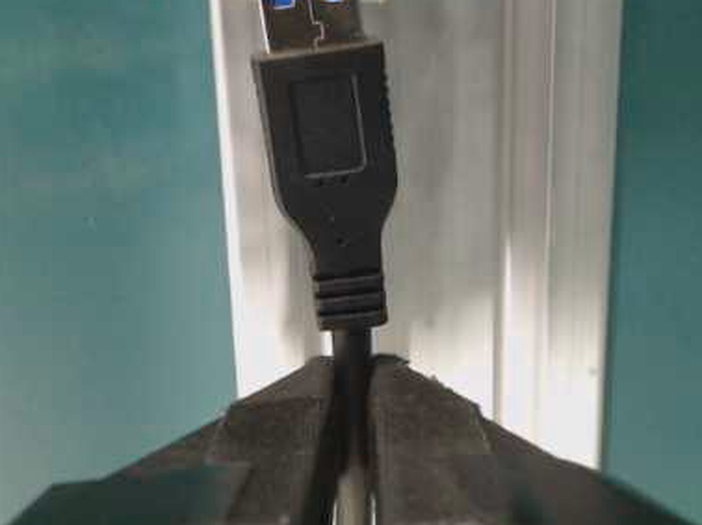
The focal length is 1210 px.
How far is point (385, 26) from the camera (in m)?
0.179
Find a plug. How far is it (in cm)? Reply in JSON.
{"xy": [318, 71], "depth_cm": 15.1}
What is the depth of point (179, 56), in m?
0.196
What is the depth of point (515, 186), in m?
0.193
